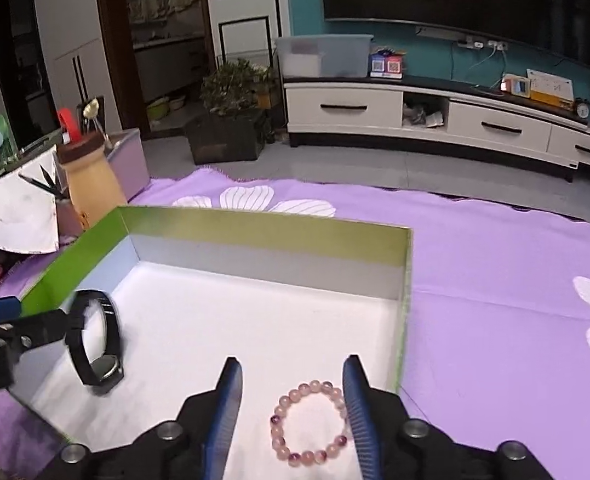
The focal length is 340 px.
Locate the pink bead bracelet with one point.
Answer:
[310,422]

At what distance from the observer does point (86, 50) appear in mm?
2001

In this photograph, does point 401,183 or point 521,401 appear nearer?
point 521,401

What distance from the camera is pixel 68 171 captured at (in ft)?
1.07

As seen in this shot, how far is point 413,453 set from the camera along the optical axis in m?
0.06

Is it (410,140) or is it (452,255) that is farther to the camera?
(410,140)

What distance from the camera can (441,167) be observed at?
62.60 inches

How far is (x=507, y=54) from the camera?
1.45 meters

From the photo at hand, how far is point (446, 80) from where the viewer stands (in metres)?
1.62

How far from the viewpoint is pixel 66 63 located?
208.8 cm

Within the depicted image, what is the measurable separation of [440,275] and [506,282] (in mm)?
71

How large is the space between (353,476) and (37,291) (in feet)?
0.90

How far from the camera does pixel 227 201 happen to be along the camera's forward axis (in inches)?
17.41

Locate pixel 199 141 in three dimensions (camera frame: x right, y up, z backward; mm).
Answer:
(-522, 552, -1756)

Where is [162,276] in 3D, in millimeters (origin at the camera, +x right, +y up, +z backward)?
(-134, -34, -323)

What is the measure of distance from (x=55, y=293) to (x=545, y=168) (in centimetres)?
212.6

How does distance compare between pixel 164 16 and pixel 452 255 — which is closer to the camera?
pixel 452 255

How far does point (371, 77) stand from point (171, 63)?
7.773 feet
